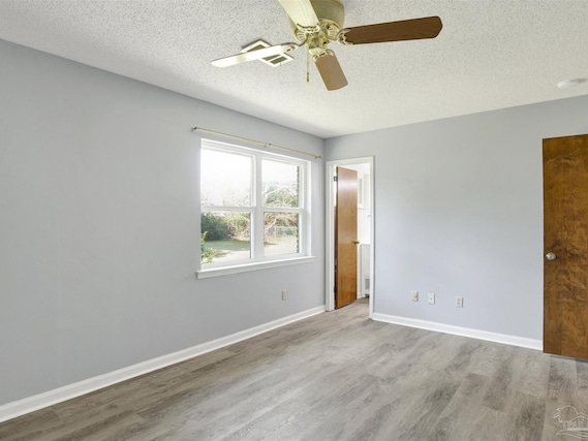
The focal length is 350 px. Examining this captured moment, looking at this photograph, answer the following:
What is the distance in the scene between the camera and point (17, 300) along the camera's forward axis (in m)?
2.18

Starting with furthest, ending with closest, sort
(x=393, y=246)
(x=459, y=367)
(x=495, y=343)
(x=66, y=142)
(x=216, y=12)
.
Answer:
(x=393, y=246) > (x=495, y=343) > (x=459, y=367) > (x=66, y=142) > (x=216, y=12)

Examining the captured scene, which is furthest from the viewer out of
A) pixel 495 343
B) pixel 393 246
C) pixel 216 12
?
pixel 393 246

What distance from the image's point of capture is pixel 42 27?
6.61 feet

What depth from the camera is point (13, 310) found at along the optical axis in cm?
217

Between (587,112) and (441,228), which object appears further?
(441,228)

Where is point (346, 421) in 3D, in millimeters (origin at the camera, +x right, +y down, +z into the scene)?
(326, 1257, 2202)

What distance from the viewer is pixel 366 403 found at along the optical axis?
2427 mm

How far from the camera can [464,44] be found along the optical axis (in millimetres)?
2323

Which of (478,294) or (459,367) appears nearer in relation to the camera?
(459,367)

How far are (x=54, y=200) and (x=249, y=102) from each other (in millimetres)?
1903

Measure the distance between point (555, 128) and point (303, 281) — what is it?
122 inches

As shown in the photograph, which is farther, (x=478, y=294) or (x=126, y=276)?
(x=478, y=294)

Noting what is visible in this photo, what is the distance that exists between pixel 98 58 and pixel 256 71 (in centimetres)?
112

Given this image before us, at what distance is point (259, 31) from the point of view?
213 centimetres

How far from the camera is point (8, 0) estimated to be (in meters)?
1.77

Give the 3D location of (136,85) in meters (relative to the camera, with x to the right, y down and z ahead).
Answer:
(-1.28, -1.10, 2.81)

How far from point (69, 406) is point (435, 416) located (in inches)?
94.7

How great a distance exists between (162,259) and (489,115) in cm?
356

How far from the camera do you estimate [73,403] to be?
7.66 ft

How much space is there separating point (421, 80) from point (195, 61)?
179 centimetres

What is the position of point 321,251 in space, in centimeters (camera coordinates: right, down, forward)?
(38, 43, 492)

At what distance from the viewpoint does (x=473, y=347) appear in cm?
352
